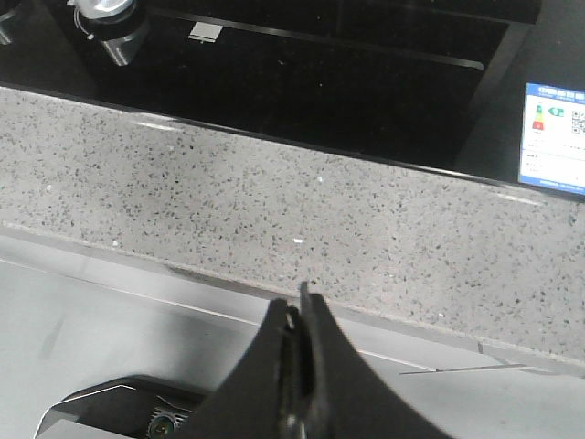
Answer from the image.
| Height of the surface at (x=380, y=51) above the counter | 0.000 m |
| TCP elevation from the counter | 0.118 m |
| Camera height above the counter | 0.239 m |
